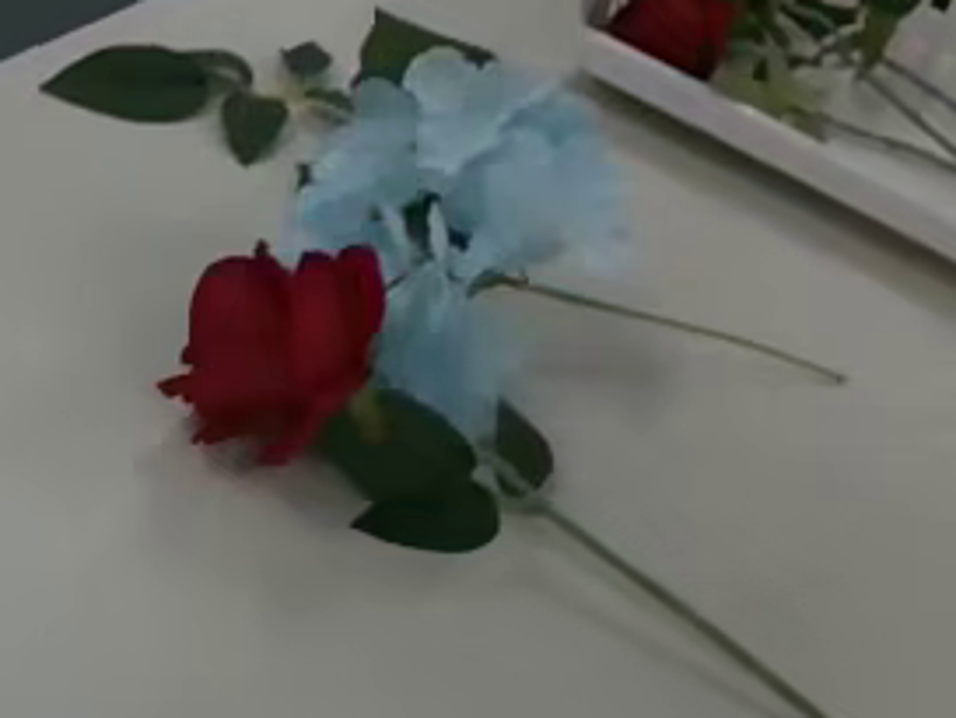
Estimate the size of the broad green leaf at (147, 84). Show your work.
True span ≈ 7.8 cm
Endpoints: (47, 84), (215, 84)
Span in the image = 215 − 47 = 168 px
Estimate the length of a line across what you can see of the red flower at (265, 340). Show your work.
True span ≈ 6.3 cm
Endpoints: (189, 318), (367, 370)
Span in the image = √((367 − 189)² + (370 − 318)²) = 185 px
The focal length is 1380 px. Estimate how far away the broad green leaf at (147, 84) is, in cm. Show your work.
Distance from the camera = focal length × true span ÷ span in the image = 1380 × 7.8 ÷ 168 = 64.1 cm
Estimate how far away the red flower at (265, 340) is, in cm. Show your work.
Distance from the camera = focal length × true span ÷ span in the image = 1380 × 6.3 ÷ 185 = 47.0 cm
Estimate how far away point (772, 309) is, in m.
0.727
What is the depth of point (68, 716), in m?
0.416
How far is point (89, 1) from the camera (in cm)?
211.7
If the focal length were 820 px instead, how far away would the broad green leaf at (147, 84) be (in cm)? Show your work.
Distance from the camera = focal length × true span ÷ span in the image = 820 × 7.8 ÷ 168 = 38.1 cm
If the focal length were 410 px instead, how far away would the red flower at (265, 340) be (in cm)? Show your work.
Distance from the camera = focal length × true span ÷ span in the image = 410 × 6.3 ÷ 185 = 14.0 cm
